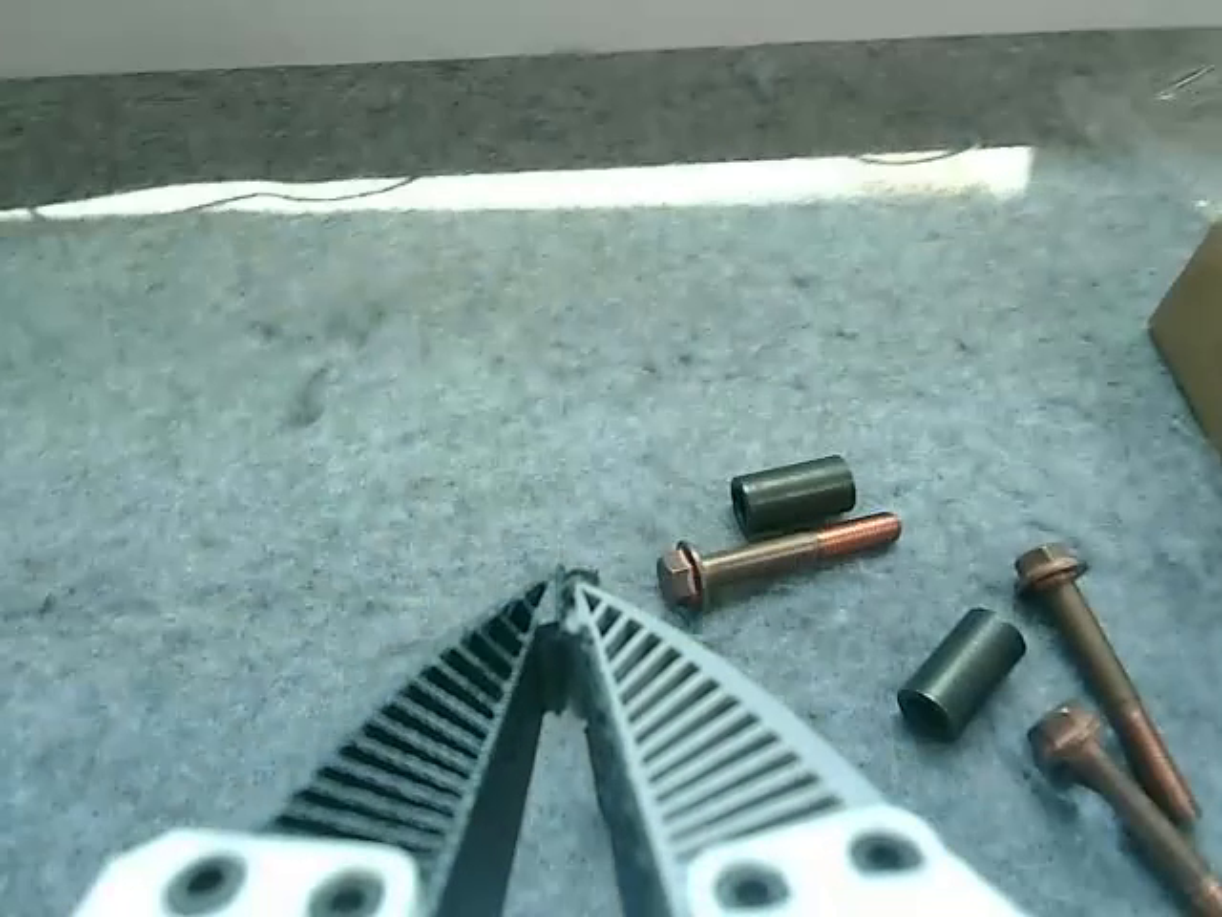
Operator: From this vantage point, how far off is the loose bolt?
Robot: 250 mm
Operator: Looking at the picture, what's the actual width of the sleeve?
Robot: 20 mm
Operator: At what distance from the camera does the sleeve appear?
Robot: 256 mm
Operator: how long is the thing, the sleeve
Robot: 37 mm
